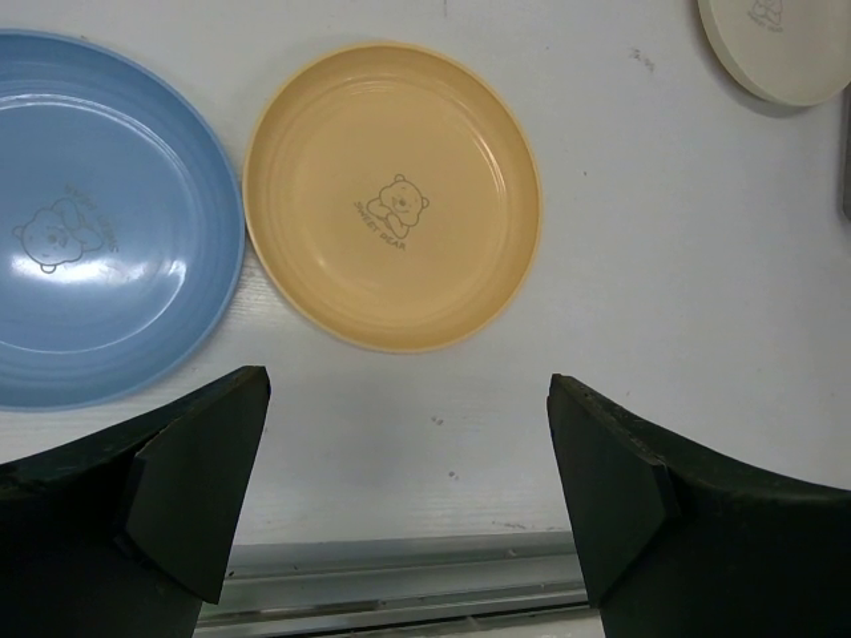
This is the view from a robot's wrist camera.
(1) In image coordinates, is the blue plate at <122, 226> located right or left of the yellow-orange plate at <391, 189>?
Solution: Left.
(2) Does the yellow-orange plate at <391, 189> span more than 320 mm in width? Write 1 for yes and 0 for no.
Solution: 0
